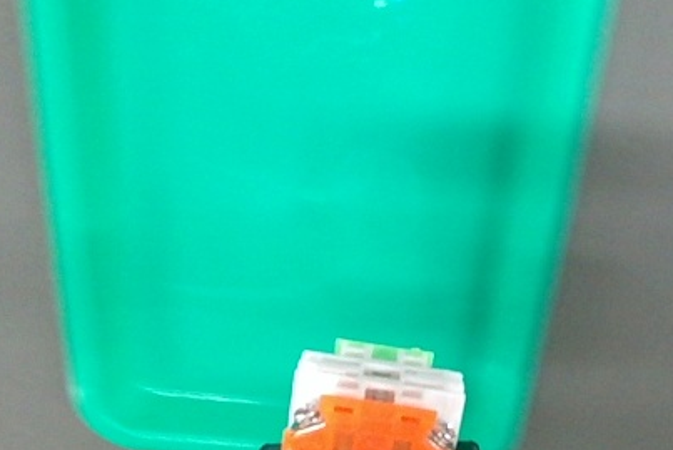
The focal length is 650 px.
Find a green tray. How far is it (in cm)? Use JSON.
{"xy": [314, 71], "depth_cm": 33.5}
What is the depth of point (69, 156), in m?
0.33
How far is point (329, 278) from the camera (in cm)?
38.2
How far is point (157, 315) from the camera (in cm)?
39.2
